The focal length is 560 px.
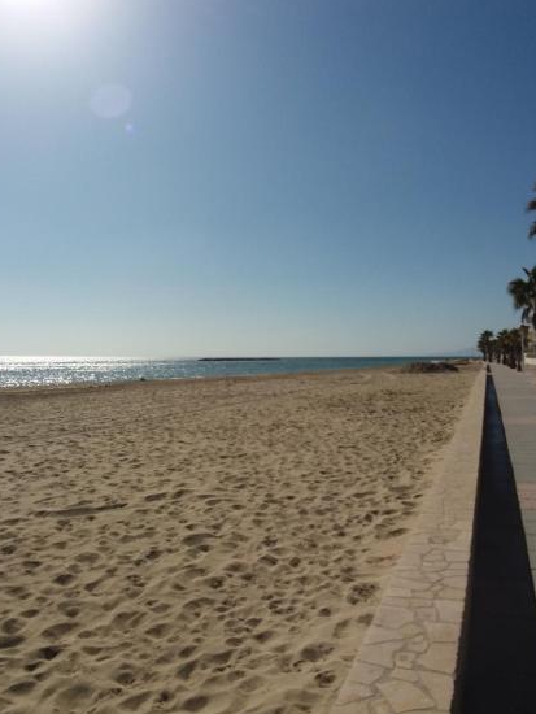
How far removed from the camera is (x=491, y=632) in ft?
11.7

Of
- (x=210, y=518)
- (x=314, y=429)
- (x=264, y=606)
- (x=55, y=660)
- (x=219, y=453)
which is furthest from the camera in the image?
(x=314, y=429)

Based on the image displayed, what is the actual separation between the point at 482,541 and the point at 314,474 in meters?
3.13

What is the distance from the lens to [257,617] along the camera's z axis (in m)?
3.92

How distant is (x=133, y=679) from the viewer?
321 cm

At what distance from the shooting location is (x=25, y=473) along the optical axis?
28.2 feet

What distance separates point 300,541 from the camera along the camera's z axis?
532 cm

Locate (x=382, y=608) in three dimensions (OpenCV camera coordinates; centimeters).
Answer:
(70, 154, 349)

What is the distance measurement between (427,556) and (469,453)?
4.17 metres

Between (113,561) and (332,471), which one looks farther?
(332,471)

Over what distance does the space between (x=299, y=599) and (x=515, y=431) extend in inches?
366

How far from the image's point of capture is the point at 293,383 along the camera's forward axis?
39.1m

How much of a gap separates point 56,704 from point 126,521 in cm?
309

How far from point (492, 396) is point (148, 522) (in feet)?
63.9

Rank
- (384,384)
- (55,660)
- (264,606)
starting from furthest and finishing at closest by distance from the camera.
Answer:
(384,384), (264,606), (55,660)

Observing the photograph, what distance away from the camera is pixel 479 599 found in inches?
161

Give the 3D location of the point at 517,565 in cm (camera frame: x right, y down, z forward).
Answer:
(203, 170, 465)

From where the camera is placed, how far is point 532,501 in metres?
6.50

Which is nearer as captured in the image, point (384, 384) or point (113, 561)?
point (113, 561)

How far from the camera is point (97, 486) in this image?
7633 millimetres

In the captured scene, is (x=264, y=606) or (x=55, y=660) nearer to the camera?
(x=55, y=660)

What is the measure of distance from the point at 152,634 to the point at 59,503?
3598 millimetres

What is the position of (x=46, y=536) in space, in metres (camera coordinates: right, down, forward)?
(-2.21, 1.79, 5.59)
